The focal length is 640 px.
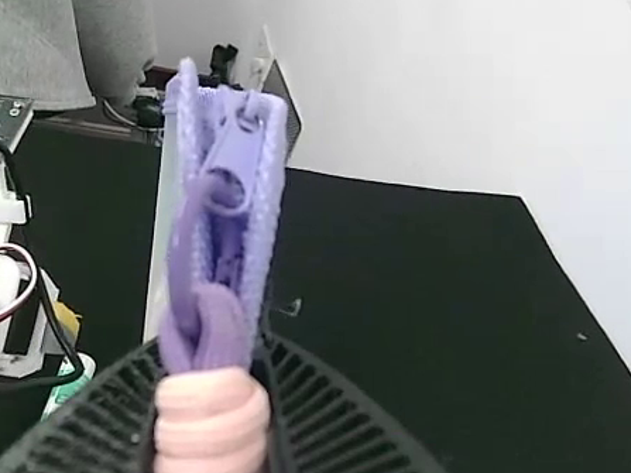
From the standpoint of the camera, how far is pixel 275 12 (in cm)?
123.8

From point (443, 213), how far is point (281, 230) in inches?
7.02

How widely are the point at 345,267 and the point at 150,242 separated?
0.160 m

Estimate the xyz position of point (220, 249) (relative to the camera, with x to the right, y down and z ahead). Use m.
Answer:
(-0.017, 0.002, 0.116)

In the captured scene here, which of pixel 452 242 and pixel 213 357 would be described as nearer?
pixel 213 357

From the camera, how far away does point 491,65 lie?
2.263ft

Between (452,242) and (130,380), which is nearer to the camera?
(130,380)

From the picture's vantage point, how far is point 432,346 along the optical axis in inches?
19.75

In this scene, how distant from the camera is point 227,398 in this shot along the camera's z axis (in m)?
0.102

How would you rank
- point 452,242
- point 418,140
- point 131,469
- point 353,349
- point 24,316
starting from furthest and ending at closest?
point 418,140
point 452,242
point 353,349
point 24,316
point 131,469

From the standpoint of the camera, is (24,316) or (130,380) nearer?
(130,380)

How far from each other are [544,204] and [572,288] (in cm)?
8.2

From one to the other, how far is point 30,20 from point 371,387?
47.3 centimetres

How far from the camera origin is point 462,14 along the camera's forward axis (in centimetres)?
73.7

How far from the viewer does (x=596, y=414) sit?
513mm

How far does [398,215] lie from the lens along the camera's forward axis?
601 millimetres

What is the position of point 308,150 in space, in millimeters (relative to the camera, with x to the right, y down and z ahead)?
(-12, -150, 1115)

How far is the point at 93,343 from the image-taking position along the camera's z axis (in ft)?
1.300

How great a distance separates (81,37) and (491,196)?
18.92 inches

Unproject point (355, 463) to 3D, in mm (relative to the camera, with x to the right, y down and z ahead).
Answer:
(6, 33, 94)

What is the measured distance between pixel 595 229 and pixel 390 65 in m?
0.396

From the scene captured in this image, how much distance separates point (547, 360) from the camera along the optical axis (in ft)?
1.756

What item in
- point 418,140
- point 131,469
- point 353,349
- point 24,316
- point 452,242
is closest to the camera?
point 131,469
